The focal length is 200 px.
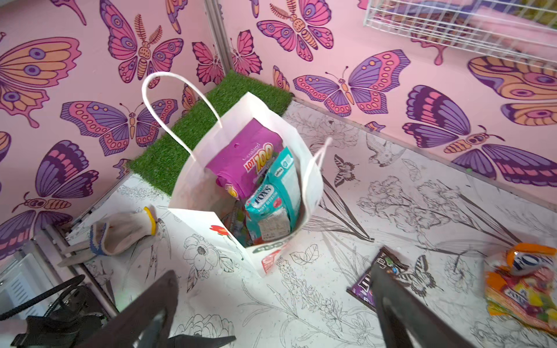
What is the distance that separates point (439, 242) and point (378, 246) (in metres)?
0.13

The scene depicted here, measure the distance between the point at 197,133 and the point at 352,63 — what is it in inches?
19.54

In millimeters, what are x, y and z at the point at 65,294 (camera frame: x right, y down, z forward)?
(-454, 252, 426)

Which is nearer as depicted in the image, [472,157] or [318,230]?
[318,230]

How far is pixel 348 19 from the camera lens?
17.88 inches

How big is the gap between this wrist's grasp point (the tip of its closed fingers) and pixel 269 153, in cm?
24.9

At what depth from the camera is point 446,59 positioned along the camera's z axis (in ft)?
1.32

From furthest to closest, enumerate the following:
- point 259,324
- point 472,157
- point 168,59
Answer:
point 168,59 > point 472,157 > point 259,324

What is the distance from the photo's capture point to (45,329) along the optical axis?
1.023ft

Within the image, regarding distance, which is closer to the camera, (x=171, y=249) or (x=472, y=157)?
(x=171, y=249)

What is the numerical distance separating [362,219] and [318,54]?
0.43m

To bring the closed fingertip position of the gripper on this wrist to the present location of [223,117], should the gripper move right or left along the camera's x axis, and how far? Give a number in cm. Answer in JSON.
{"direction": "left", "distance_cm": 7.6}

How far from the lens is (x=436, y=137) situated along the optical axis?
1.714ft

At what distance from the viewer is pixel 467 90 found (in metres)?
0.42

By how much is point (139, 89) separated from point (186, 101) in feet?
0.54

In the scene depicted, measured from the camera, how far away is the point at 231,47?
73.0 centimetres

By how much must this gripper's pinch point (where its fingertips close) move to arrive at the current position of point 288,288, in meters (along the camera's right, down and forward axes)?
(0.032, 0.182, 0.320)

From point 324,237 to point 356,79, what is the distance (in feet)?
1.32

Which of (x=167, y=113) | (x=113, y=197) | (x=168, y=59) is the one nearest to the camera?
(x=113, y=197)

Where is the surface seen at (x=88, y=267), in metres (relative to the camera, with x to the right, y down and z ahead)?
(-0.443, 0.217, 0.469)

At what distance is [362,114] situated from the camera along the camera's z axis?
0.60 meters

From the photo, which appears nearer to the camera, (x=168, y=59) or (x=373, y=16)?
(x=373, y=16)

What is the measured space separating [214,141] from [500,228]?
63.3cm

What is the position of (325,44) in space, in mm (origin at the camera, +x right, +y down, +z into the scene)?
(140, -314, 525)

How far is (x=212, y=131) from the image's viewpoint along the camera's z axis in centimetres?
29.0

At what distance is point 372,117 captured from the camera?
0.59 m

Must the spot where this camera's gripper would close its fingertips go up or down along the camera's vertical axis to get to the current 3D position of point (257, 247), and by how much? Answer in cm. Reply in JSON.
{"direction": "down", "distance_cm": 2.7}
